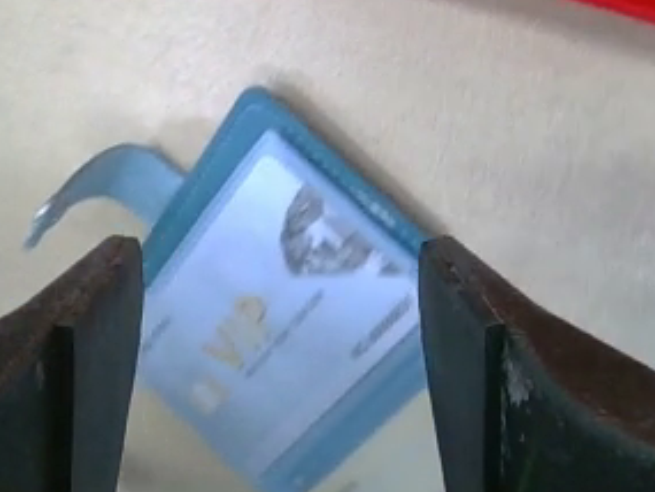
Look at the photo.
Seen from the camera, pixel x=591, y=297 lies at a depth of 8.1 inches.
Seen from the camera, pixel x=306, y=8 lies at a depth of 8.4 inches.
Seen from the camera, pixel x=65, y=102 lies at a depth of 10.2 inches.
